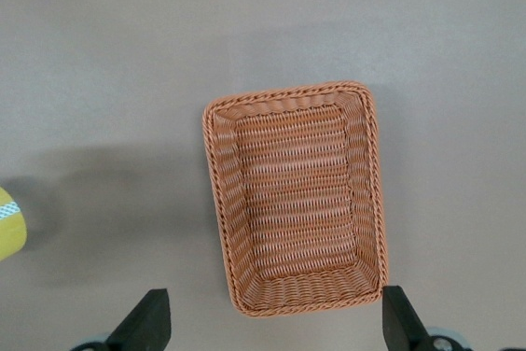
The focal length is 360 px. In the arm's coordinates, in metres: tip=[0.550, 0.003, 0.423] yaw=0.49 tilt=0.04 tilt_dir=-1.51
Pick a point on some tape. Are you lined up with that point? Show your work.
Tape: at (8, 221)
Going straight down, the gripper lands at: (295, 161)
Gap right in the image: about -0.348 m
Gap up in the image: about -0.050 m
Image right, in the arm's axes = (cos(yaw), sin(yaw)) = (cos(0.49), sin(0.49)) = (0.882, 0.471)
Image up, in the arm's axes = (-sin(yaw), cos(yaw)) = (-0.471, 0.882)
Move = gap right * image right + gap up * image up = -0.348 * (0.882, 0.471) + (-0.050) * (-0.471, 0.882) = (-0.283, -0.208) m
New position = tip + move = (0.550, 0.003) + (-0.283, -0.208) = (0.267, -0.205) m
Length of the move = sqrt((-0.283)^2 + (-0.208)^2) = 0.351 m
Lined up (within 0.02 m)? 0.351 >= 0.02, so no
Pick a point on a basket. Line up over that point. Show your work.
Basket: at (298, 199)
Going straight down, the gripper lands at: (295, 161)
Gap right in the image: about 0.005 m
Gap up in the image: about -0.063 m
Image right, in the arm's axes = (cos(yaw), sin(yaw)) = (cos(0.49), sin(0.49)) = (0.882, 0.471)
Image up, in the arm's axes = (-sin(yaw), cos(yaw)) = (-0.471, 0.882)
Move = gap right * image right + gap up * image up = 0.005 * (0.882, 0.471) + (-0.063) * (-0.471, 0.882) = (0.034, -0.053) m
New position = tip + move = (0.550, 0.003) + (0.034, -0.053) = (0.584, -0.050) m
Length of the move = sqrt(0.034^2 + (-0.053)^2) = 0.063 m
Lined up before moving (within 0.02 m)? 0.063 >= 0.02, so no
